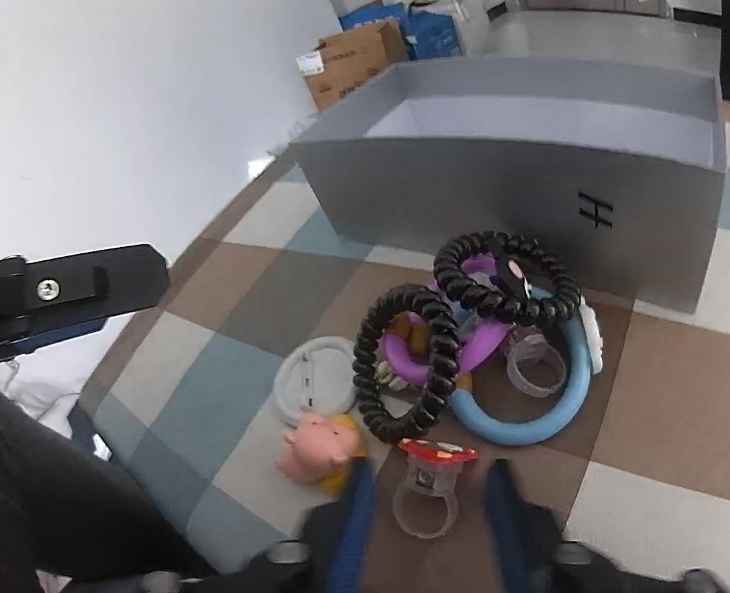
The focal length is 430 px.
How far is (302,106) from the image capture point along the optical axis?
1.209m

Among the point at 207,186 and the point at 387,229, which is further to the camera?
the point at 207,186

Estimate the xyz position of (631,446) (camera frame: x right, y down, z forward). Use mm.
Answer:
(80, 44, 106)

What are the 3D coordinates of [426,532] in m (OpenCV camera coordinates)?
(0.017, 0.071, 0.115)

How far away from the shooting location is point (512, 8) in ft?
6.667

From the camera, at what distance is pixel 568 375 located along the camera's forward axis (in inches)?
5.05

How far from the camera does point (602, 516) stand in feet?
0.315

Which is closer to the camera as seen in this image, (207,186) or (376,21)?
(207,186)

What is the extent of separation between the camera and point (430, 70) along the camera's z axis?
8.89 inches

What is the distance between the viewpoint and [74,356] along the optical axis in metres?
0.867

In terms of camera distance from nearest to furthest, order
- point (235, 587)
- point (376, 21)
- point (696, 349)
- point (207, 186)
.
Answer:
1. point (235, 587)
2. point (696, 349)
3. point (207, 186)
4. point (376, 21)

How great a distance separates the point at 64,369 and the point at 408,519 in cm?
104.4

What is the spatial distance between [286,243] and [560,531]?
217 mm

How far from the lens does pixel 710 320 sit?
120 millimetres

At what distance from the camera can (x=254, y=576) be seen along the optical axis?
0.210 ft

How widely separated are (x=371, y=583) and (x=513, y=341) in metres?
0.090

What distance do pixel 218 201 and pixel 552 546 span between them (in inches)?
45.80

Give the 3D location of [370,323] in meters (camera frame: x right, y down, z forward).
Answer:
(0.002, 0.010, 0.155)

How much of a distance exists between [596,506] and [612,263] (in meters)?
0.085

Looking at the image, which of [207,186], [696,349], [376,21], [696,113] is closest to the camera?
[696,349]

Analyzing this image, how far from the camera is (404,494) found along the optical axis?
0.411 feet

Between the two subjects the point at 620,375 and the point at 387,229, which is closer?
the point at 620,375

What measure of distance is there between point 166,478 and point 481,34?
5.515 ft
